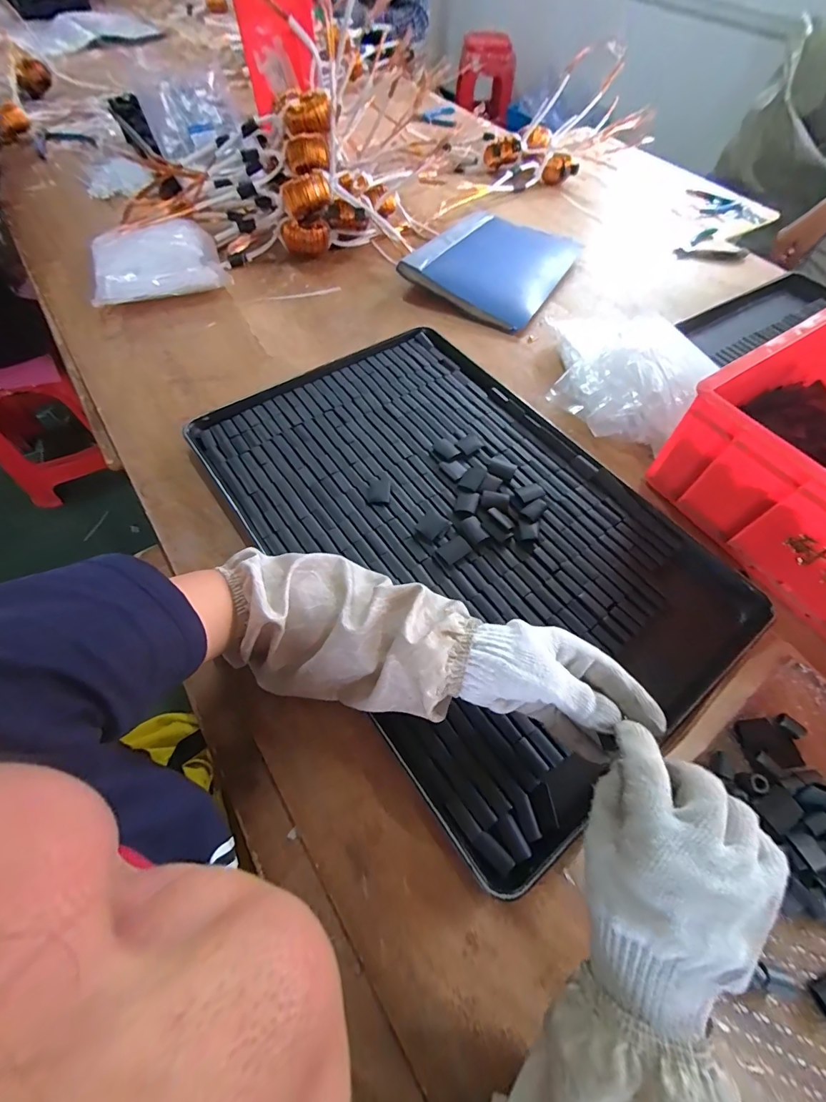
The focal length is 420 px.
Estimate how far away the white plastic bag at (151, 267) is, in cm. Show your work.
Edge pixels: (93, 271), (218, 253)
Real size ≈ 21.8 cm
Size in pixels = √((218 - 93)² + (271 - 253)²) = 126 px
Distance from the camera = focal length · real size / size in pixels = 420 · 21.8 / 126 = 72.7 cm
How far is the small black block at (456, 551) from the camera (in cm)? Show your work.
Edge pixels: (440, 562), (466, 540)
Real size ≈ 3.7 cm
Size in pixels = √((466 - 440)² + (562 - 540)²) = 34 px
Distance from the camera = focal length · real size / size in pixels = 420 · 3.7 / 34 = 45.7 cm
